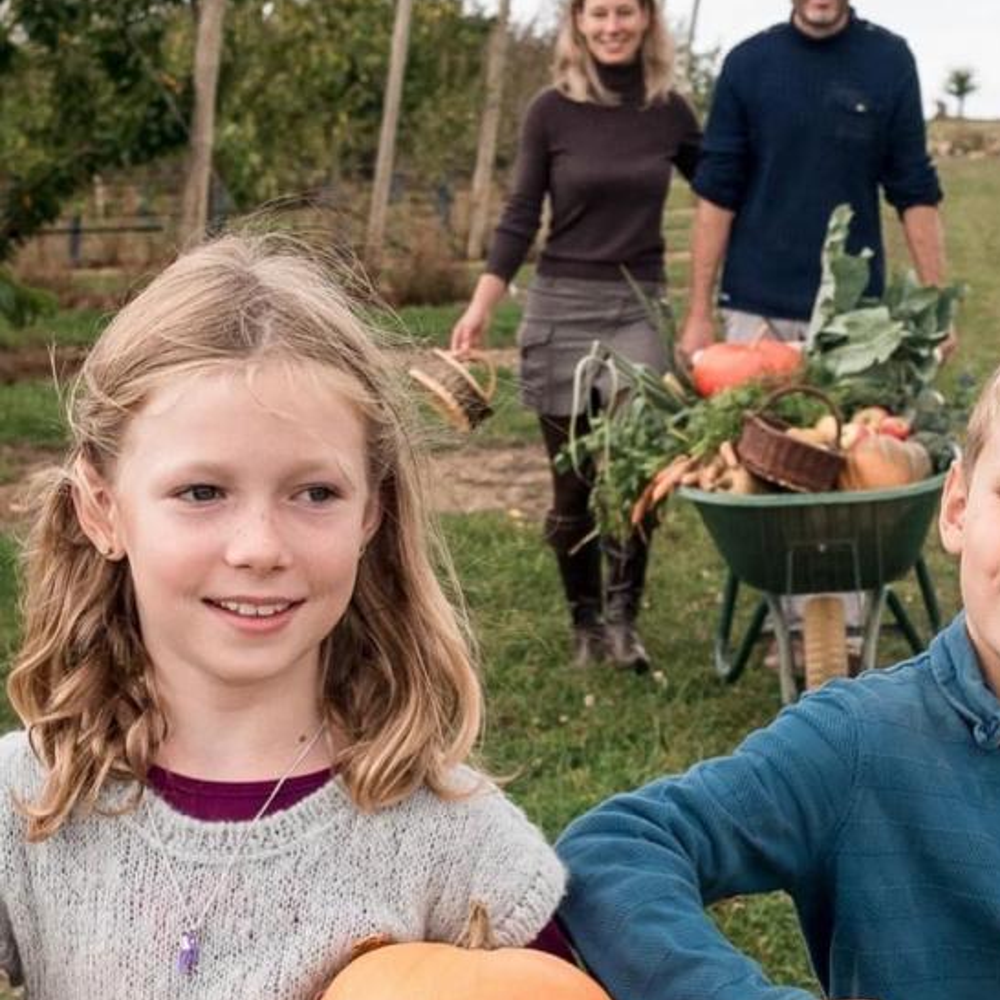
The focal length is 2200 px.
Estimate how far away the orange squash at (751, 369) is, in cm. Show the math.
Opposite edges: (690, 374), (802, 351)
Physical size: about 33.2 cm
Size in the image = sqrt((802 - 690)^2 + (374 - 351)^2) = 114 px
Depth = focal length * physical size / size in the image = 2200 * 33.2 / 114 = 640.7 cm
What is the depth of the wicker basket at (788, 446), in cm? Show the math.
Opposite edges: (799, 381), (799, 493)
Physical size: about 30.0 cm
Size in the image = 493 - 381 = 112 px
Depth = focal length * physical size / size in the image = 2200 * 30.0 / 112 = 589.3 cm
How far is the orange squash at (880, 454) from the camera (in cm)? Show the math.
Opposite edges: (842, 457), (928, 457)
Physical size: about 23.3 cm
Size in the image = 928 - 842 = 86 px
Depth = focal length * physical size / size in the image = 2200 * 23.3 / 86 = 596.0 cm
